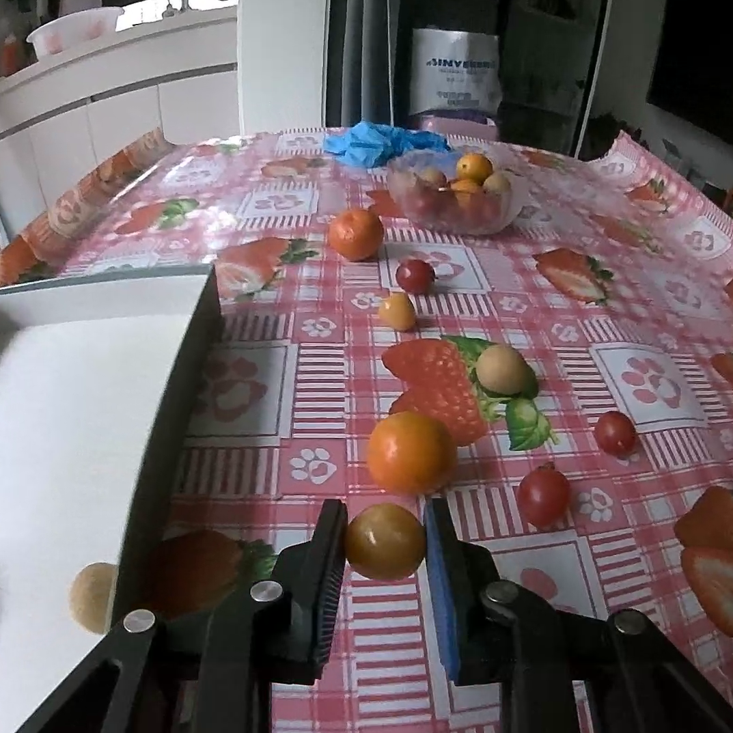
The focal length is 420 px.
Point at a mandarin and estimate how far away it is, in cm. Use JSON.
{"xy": [356, 235], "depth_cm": 28.1}
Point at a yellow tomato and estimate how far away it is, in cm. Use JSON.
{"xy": [397, 310], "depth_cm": 24.0}
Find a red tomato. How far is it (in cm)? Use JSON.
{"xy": [544, 496], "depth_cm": 16.0}
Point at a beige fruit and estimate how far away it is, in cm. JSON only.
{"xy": [93, 599], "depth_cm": 10.8}
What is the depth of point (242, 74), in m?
0.939
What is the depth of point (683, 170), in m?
1.755
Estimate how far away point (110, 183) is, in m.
0.396
